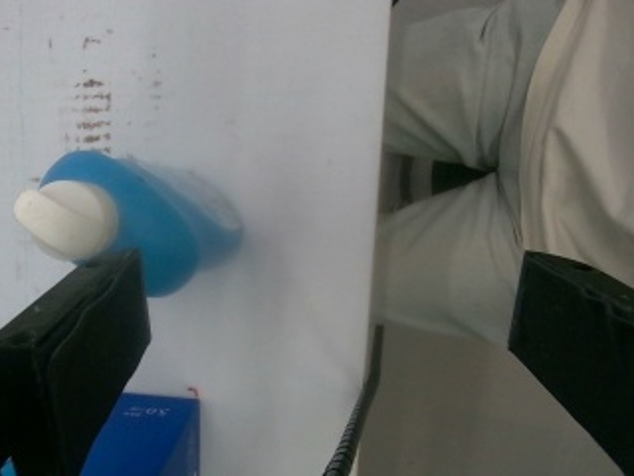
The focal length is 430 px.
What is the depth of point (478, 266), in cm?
45.5
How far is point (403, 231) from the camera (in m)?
0.493
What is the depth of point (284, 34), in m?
0.341
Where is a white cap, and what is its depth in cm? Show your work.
Location: (68, 217)
Endpoints: (66, 181), (66, 260)
Span in pixels = 260 − 181 = 79 px
Physical span ≈ 3.2 cm
Depth = focal length × physical span ÷ span in pixels = 430 × 3.2 ÷ 79 = 17.4 cm
